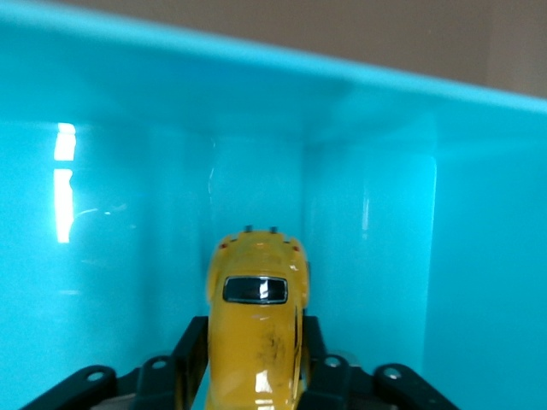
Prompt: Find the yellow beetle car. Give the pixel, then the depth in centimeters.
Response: (256, 320), 13.4 centimetres

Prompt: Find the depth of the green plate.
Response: no green plate in this image

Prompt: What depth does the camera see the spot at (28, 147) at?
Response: roughly 14.6 centimetres

